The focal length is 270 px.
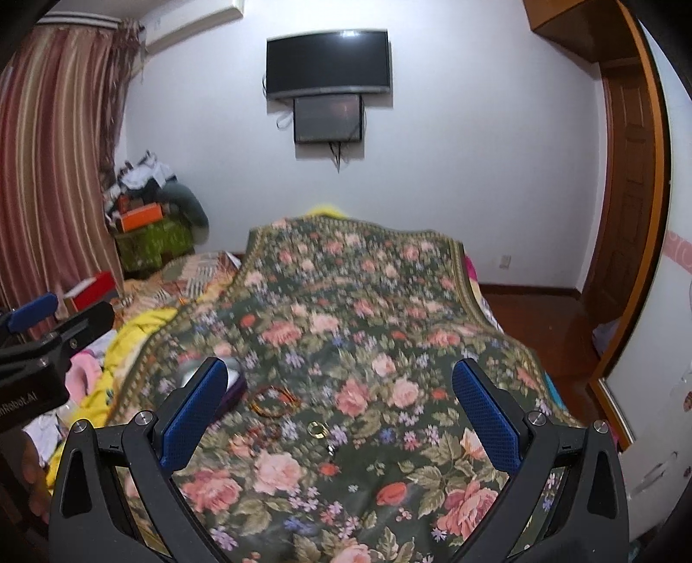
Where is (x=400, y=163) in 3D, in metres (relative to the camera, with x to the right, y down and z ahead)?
(0.368, -0.719, 1.426)

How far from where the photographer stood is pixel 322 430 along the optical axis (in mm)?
286

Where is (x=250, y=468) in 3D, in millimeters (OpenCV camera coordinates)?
(-92, 193, 225)

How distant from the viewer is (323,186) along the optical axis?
1544 mm

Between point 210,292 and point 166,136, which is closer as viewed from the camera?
point 210,292

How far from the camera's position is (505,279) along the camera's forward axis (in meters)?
1.669

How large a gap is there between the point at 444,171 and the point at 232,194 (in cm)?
136.3

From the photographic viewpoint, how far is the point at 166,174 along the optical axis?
138.6cm

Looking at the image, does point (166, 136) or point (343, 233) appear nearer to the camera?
point (343, 233)

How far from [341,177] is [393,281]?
98.5cm

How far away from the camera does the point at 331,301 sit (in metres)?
0.562

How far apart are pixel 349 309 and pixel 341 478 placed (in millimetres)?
339

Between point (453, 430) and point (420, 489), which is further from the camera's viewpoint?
point (453, 430)

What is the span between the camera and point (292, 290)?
724mm

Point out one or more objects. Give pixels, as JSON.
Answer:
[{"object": "bracelet", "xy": [273, 400]}, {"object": "tin", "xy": [231, 383]}]

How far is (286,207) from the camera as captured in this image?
5.348 feet

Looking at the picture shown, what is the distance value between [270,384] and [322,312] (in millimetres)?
172

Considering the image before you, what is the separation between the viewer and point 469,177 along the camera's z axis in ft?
4.576
